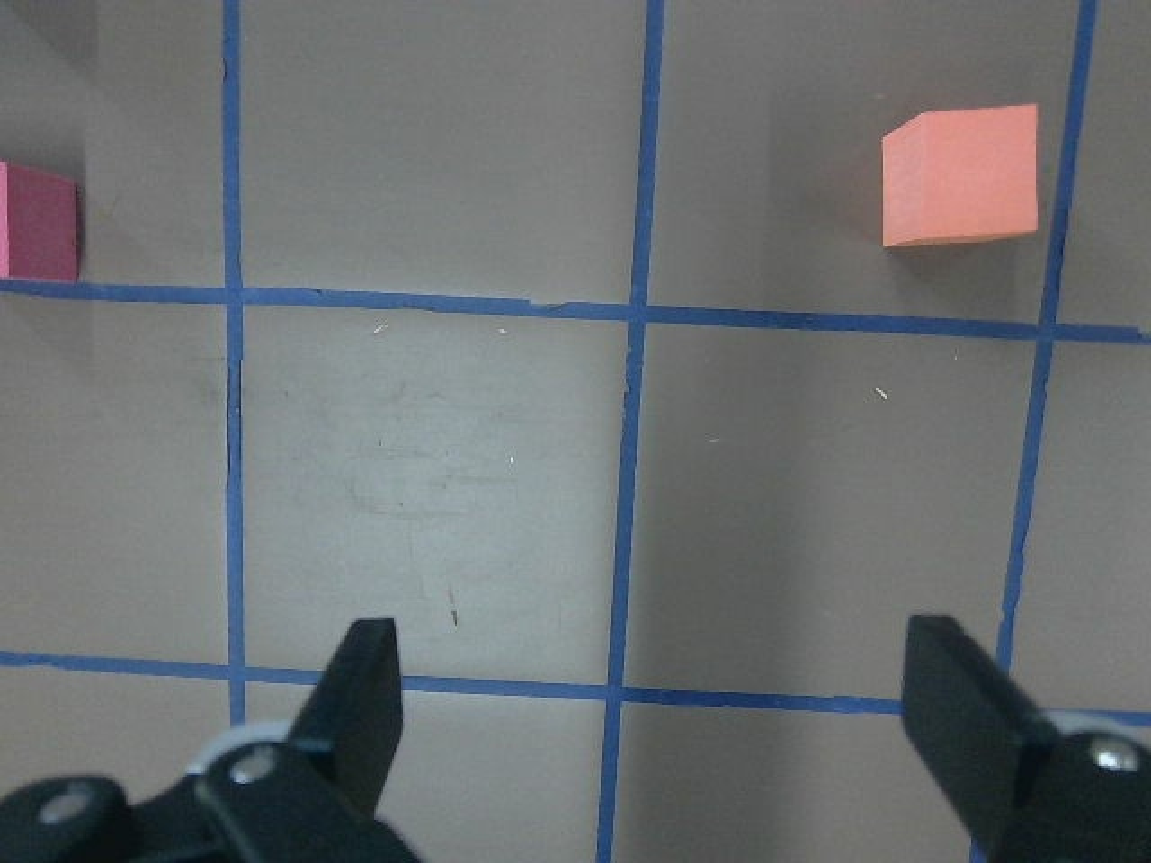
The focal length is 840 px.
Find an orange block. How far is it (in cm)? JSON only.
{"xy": [957, 166], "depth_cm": 42.3}
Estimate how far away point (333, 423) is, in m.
0.510
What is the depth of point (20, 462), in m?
0.516
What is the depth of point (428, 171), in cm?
48.8
